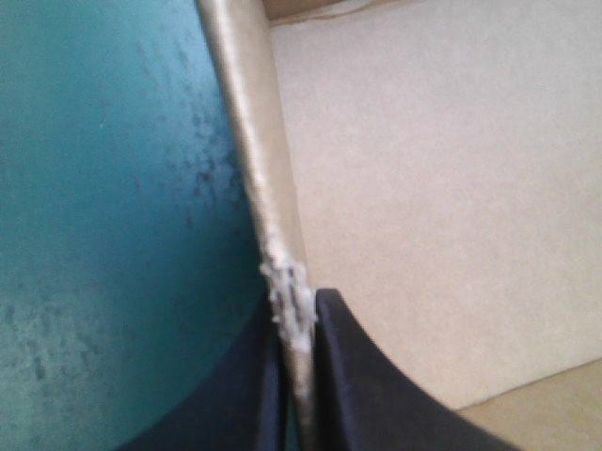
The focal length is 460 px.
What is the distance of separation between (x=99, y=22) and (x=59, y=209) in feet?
0.260

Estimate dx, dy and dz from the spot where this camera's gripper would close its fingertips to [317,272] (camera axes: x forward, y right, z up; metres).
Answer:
(0.076, 0.007, 0.002)

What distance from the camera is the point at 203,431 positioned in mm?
63

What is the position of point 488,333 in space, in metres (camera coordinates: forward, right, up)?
(0.210, 0.085, -0.059)

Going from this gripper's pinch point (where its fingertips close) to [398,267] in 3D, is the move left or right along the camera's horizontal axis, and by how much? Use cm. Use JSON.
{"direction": "right", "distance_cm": 4.2}

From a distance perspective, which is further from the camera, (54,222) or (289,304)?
(54,222)

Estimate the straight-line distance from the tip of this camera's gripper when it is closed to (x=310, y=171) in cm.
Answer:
8.8

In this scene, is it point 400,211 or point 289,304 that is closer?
point 289,304

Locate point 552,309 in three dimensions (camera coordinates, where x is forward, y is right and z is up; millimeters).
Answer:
(212, 115, -49)

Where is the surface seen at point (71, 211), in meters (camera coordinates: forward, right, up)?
(0.192, -0.092, -0.004)

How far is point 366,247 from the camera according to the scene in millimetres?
201

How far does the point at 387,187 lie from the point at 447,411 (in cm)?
13.9

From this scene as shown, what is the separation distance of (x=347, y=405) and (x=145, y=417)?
155mm

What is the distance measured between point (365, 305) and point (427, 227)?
4.3cm

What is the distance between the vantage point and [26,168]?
19.1cm

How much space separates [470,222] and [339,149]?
6.7cm

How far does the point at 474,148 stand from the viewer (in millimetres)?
203

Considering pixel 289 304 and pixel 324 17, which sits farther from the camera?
pixel 324 17

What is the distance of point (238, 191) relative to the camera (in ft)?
0.653

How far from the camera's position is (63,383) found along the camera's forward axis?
0.625 ft

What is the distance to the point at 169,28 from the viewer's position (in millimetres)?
198

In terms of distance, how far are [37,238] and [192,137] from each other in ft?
0.244

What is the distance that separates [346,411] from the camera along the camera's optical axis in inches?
2.63

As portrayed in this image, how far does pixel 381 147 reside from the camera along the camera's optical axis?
0.198m

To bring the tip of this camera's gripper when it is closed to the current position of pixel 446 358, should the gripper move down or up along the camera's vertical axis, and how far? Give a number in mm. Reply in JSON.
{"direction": "down", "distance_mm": 37}
